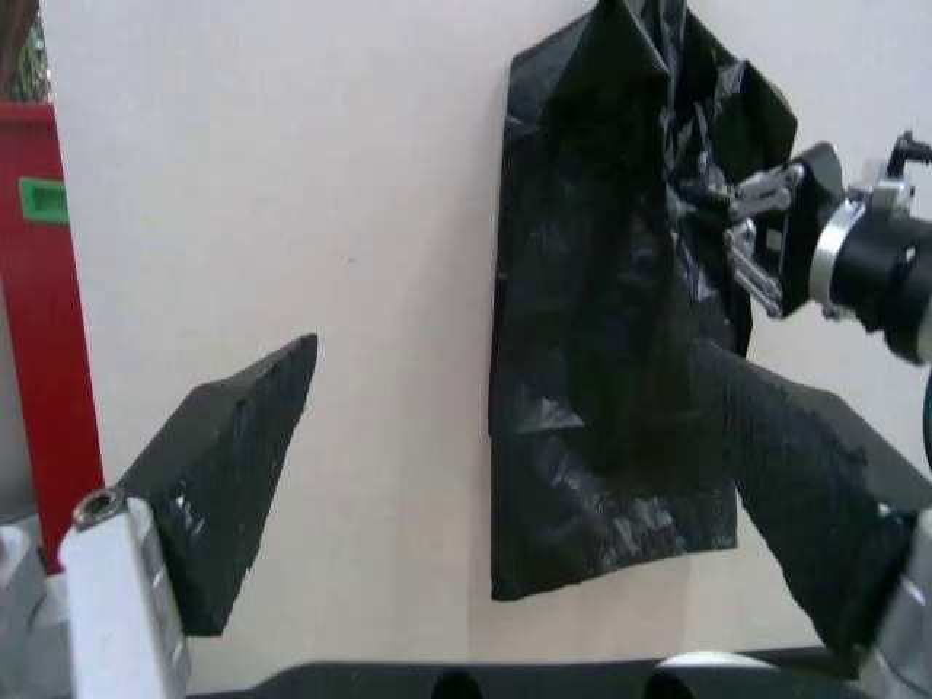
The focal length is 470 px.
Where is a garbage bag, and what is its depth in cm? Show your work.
Location: (635, 112)
Edge pixels: (496, 294), (749, 309)
Span in the image = sqrt((749 - 496)^2 + (309 - 294)^2) = 253 px
Physical span: about 27.0 cm
Depth = focal length * physical span / span in the image = 470 * 27.0 / 253 = 50.2 cm
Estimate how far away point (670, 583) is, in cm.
68.8
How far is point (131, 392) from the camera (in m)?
0.51
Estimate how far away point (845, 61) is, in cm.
54.0
